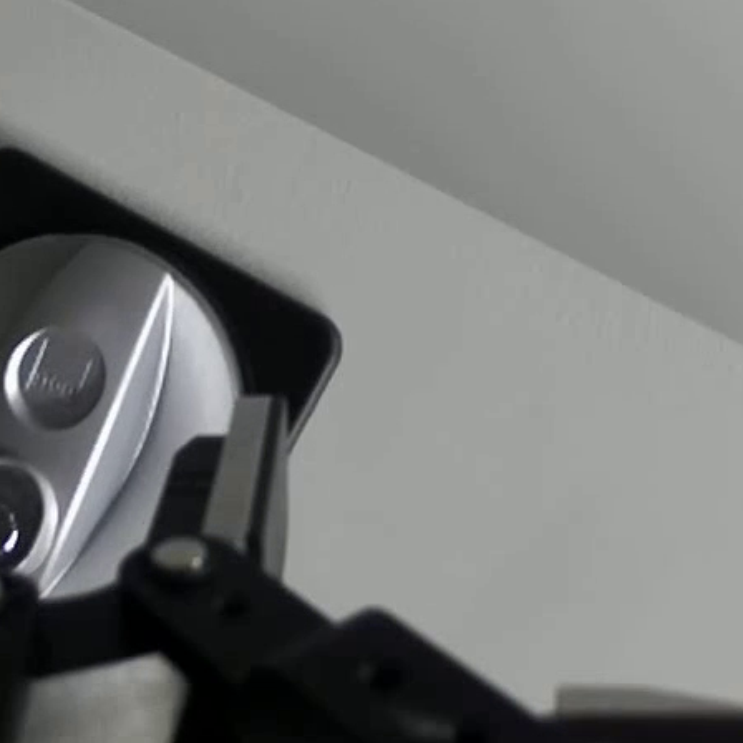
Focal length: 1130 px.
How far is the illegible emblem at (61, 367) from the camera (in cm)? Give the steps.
Physical span ≈ 2.0 cm
Edge pixels: (61, 329), (61, 428)
Span in pixels = 428 − 329 = 99 px
Depth = focal length × physical span ÷ span in pixels = 1130 × 2.0 ÷ 99 = 22.8 cm
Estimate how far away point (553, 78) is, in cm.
38.4
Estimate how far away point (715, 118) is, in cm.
37.6
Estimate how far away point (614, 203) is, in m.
0.370
